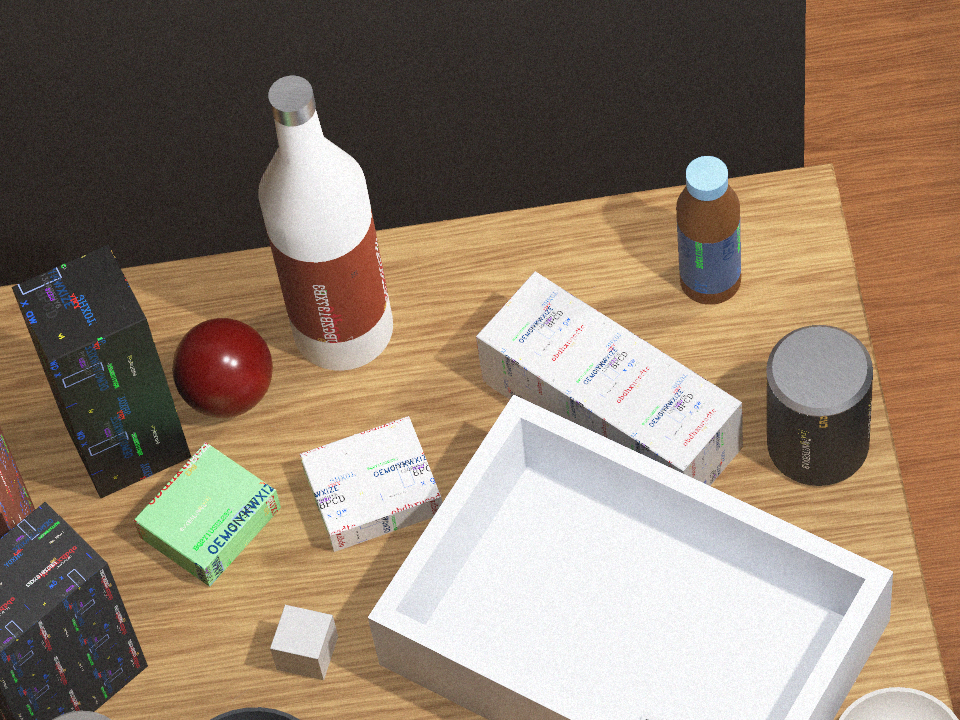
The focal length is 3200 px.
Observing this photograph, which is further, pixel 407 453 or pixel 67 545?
pixel 407 453

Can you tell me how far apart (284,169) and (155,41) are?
0.339 metres

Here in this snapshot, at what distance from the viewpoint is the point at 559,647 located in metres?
2.250

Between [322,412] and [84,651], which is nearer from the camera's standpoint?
[84,651]

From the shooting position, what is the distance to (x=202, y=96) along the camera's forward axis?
2564 mm

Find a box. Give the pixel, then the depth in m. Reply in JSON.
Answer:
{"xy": [608, 381], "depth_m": 2.284}

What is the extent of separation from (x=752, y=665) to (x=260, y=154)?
674mm

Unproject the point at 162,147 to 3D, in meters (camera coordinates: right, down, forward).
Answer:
(-0.260, -0.174, 2.616)

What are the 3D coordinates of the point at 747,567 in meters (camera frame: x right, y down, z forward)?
(0.190, 0.147, 2.264)

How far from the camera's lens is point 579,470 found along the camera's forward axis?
228.4 cm

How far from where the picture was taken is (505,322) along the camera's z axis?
2.316 m

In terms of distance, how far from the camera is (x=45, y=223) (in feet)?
8.819

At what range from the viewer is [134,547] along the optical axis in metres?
2.322

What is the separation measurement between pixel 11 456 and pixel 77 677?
0.542ft

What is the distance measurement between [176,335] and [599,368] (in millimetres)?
338

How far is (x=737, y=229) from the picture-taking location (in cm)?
232.3

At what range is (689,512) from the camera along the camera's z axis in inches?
88.27
